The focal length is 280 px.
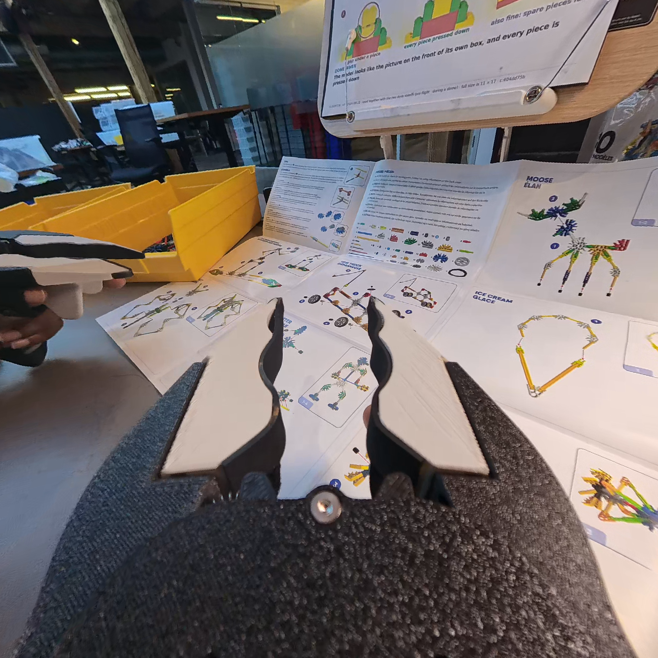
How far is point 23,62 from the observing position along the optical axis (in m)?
4.92

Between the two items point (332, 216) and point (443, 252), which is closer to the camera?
point (443, 252)

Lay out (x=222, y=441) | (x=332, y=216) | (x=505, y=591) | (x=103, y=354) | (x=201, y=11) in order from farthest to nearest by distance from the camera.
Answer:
1. (x=201, y=11)
2. (x=332, y=216)
3. (x=103, y=354)
4. (x=222, y=441)
5. (x=505, y=591)

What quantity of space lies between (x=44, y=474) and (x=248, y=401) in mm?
237

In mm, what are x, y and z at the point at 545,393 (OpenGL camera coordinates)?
(150, -44, -191)

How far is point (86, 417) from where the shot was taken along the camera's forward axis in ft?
0.78

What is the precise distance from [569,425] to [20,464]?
0.39 m

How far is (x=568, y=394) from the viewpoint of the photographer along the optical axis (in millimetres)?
187

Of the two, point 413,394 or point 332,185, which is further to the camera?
point 332,185

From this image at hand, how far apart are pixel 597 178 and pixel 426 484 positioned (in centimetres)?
35.9

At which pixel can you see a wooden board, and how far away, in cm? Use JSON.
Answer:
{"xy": [498, 117], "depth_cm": 26.3}

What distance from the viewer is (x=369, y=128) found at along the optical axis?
345 millimetres

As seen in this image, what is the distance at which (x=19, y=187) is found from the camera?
5.913 ft

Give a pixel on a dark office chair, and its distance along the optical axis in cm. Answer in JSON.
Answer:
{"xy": [138, 142], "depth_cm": 304.1}

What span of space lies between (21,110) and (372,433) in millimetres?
7993

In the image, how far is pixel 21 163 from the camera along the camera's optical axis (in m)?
1.93

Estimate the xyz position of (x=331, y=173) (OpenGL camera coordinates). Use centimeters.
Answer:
(0.4, 24.8, -44.0)

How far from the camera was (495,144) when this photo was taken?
6.614 feet

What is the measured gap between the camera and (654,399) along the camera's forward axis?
0.565 feet
